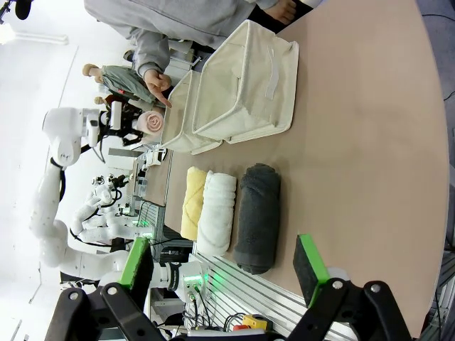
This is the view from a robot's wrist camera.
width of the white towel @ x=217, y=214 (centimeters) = 8.0
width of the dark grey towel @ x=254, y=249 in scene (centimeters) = 7.7
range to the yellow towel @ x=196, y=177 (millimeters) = 785
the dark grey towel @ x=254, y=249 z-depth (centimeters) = 46.1
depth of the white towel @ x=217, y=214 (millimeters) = 625
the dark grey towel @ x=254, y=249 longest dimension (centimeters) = 21.5
